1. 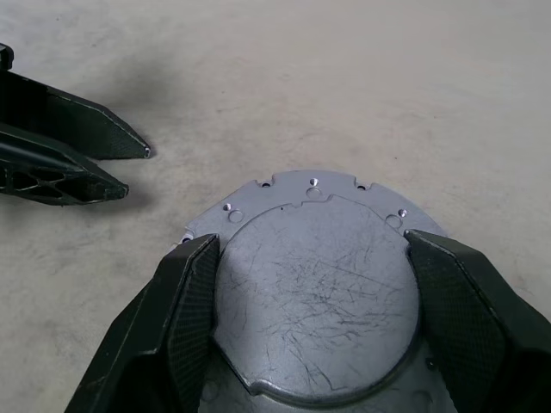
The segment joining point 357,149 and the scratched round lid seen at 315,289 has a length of 0.104 m.
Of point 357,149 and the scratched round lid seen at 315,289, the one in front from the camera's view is the scratched round lid seen at 315,289.
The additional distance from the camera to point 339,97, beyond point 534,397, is 0.145 m.
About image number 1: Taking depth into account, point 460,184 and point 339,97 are 0.086 m apart.
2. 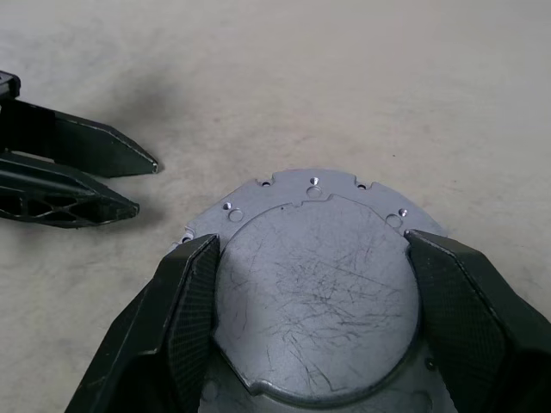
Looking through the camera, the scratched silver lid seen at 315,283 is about 0.093 m away.
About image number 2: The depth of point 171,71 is 0.232 m.
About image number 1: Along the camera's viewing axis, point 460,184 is 0.158 m out.
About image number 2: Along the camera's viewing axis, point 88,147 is 0.163 m out.
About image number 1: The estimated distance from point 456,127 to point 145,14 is 0.247 m.
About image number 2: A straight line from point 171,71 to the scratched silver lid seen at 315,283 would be 0.197 m long.
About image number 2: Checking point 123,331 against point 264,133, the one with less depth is point 123,331.
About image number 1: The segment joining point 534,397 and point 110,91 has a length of 0.240 m.
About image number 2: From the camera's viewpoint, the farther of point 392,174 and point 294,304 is point 392,174.
